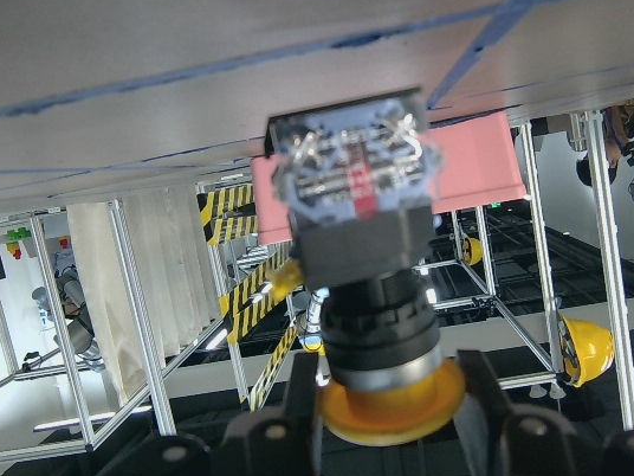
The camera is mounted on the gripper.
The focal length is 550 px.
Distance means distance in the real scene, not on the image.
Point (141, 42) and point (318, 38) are 4.4 cm apart.
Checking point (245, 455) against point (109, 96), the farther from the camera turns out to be point (109, 96).
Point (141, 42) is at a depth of 11.4 cm.
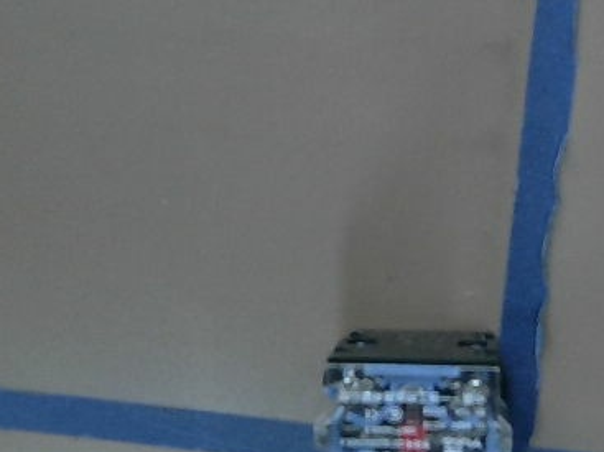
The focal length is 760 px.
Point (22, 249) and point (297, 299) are 6.5 cm apart.
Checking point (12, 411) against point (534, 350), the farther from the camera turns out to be point (12, 411).
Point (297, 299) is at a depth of 17.1 cm.
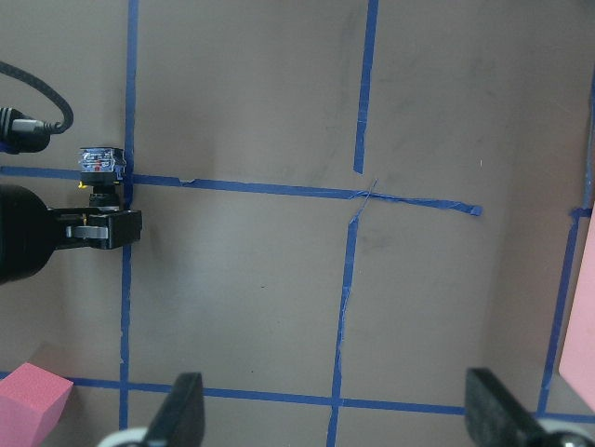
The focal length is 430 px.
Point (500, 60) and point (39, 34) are 47.0 cm apart.
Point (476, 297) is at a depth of 47.0 cm.
